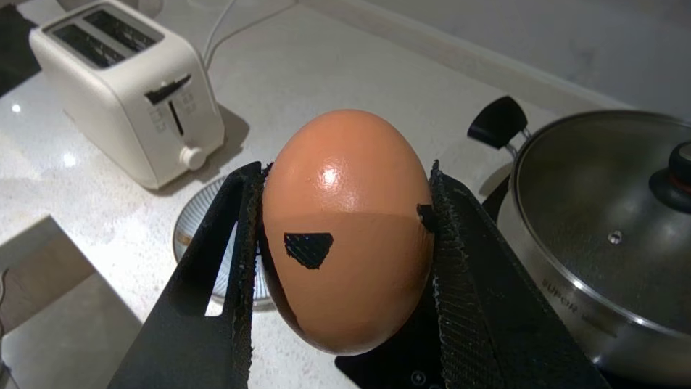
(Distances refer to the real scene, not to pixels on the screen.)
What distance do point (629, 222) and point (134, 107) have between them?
470 mm

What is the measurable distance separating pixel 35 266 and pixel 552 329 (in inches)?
67.57

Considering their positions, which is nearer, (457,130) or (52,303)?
(457,130)

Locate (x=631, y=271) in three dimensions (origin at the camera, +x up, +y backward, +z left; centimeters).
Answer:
(-5.7, -36.4, -21.0)

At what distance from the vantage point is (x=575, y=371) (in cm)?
7.0

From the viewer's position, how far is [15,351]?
123.9 centimetres

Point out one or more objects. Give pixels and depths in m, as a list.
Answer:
- egg (345, 226): 0.092 m

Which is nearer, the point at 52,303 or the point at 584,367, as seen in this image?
the point at 584,367

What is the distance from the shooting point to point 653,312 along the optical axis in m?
0.35

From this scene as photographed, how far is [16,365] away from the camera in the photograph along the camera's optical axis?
1.21 metres

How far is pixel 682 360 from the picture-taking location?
1.158 feet

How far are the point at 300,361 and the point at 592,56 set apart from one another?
1.715ft

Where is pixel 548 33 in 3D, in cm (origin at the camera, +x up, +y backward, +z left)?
(21.2, -64.8, -26.6)

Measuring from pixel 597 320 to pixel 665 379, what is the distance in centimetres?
7.6

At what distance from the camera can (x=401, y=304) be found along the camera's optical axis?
10.4 cm

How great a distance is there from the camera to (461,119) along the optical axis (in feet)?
2.25

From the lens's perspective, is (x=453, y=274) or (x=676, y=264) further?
(x=676, y=264)

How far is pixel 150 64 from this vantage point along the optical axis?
1.613ft
